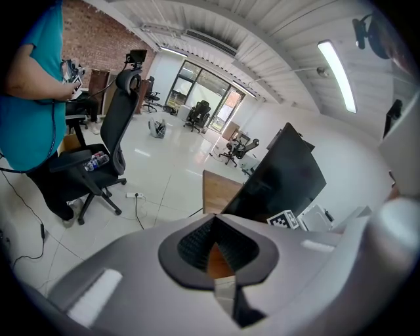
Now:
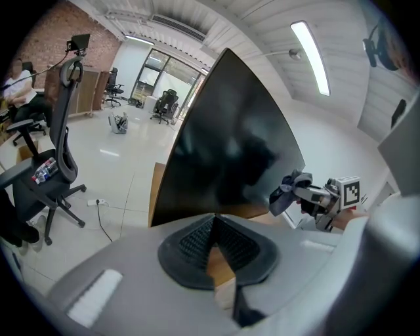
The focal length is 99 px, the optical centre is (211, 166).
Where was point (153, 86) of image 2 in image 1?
[186, 96]
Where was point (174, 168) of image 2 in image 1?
[252, 179]
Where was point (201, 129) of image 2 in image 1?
[269, 162]
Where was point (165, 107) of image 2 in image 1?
[198, 117]
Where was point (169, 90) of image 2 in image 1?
[202, 101]
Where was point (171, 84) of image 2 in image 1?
[203, 94]
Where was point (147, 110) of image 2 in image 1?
[181, 118]
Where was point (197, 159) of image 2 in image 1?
[263, 176]
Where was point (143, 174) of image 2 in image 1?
[178, 177]
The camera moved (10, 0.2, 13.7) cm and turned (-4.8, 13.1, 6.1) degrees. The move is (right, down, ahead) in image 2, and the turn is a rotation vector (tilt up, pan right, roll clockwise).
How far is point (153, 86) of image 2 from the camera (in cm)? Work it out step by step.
Match in image 1: (186, 96)
Lens distortion: too large to triangulate
Estimated depth ≈ 328.9 cm
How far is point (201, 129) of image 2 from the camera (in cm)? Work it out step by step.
Match in image 1: (269, 162)
Lens distortion: too large to triangulate
Estimated depth ≈ 11.7 cm
